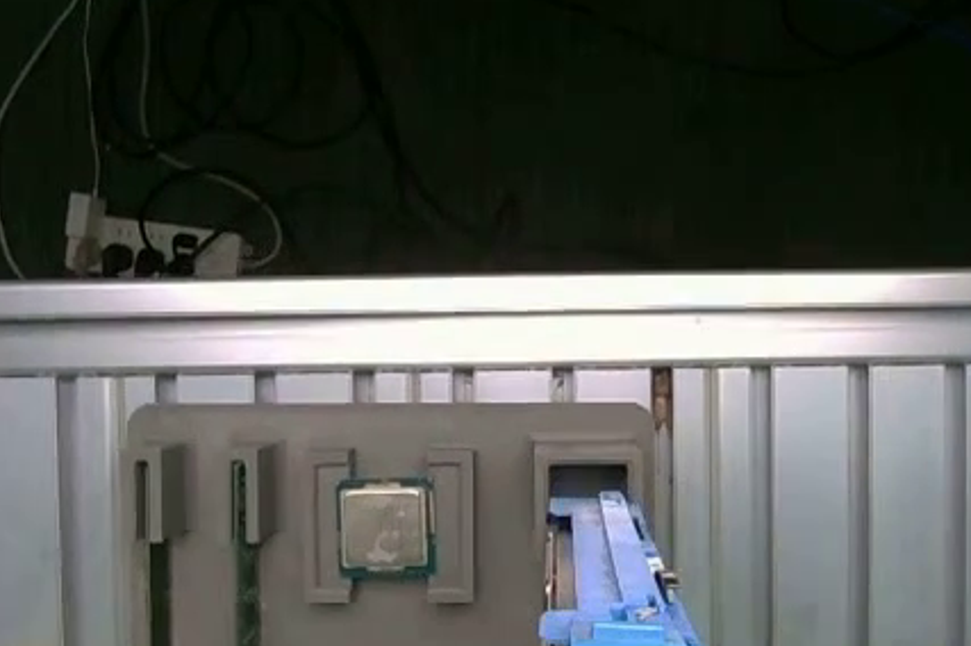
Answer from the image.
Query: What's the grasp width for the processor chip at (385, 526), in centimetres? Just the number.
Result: 3.7
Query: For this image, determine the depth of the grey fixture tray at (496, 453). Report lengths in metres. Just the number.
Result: 0.355
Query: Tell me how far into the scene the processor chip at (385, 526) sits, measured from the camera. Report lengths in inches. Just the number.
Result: 13.5
